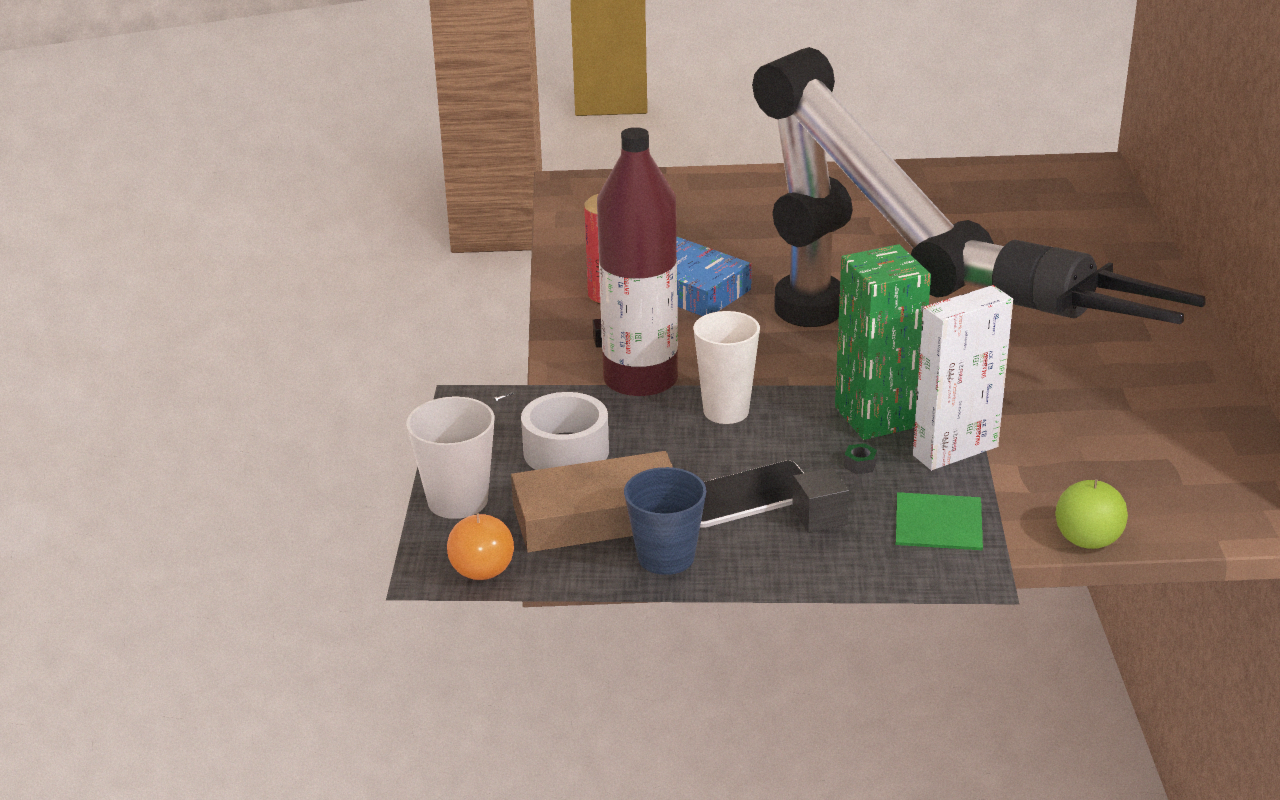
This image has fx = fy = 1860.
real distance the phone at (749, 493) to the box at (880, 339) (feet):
0.7
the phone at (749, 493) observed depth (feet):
6.5
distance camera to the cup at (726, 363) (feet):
6.7
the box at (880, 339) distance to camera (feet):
6.5
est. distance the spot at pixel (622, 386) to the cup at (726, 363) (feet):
0.5
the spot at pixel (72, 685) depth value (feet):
9.2
